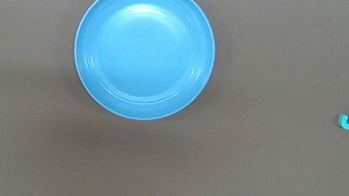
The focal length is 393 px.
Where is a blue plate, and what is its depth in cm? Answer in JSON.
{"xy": [145, 50], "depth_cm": 56.9}
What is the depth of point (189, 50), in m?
0.57
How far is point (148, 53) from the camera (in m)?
0.57
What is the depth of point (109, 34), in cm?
56.3
